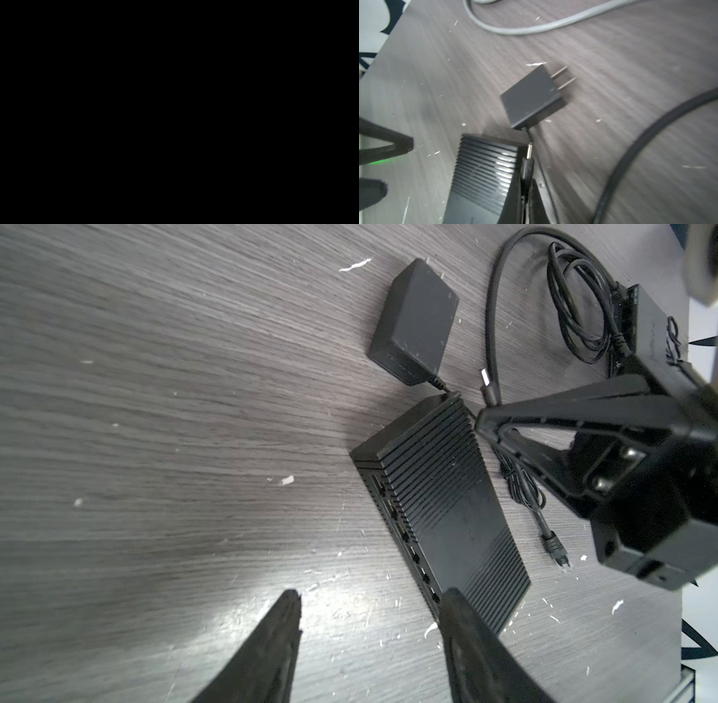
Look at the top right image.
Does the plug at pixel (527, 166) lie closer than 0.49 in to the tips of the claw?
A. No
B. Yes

A

